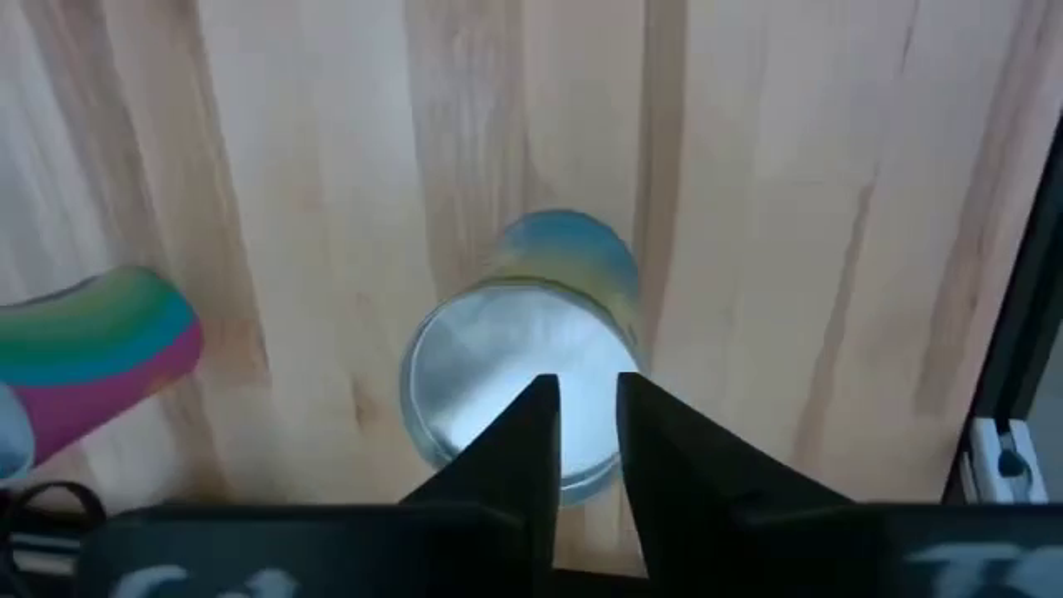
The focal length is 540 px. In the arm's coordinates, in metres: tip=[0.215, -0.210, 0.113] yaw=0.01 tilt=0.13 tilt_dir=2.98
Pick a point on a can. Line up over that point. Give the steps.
Can: pixel (543, 321)
Spot straight below the gripper: (591, 349)
Offset right in the picture ≈ -0.012 m
Offset up in the picture ≈ 0.007 m
Picture right, in the arm's axes = (cos(yaw), sin(yaw)) = (cos(0.01), sin(0.01)) = (1.000, 0.010)
Picture up, in the arm's axes = (-sin(yaw), cos(yaw)) = (-0.010, 1.000)
Move = offset right · picture right + offset up · picture up = -0.012 · (1.000, 0.010) + 0.007 · (-0.010, 1.000) = (-0.012, 0.007) m
New position = tip + move = (0.215, -0.210) + (-0.012, 0.007) = (0.203, -0.203) m
Length of the move = √((-0.012)² + 0.007²) = 0.014 m
Lined up to begin with (within 0.02 m)? 0.014 < 0.02, so yes
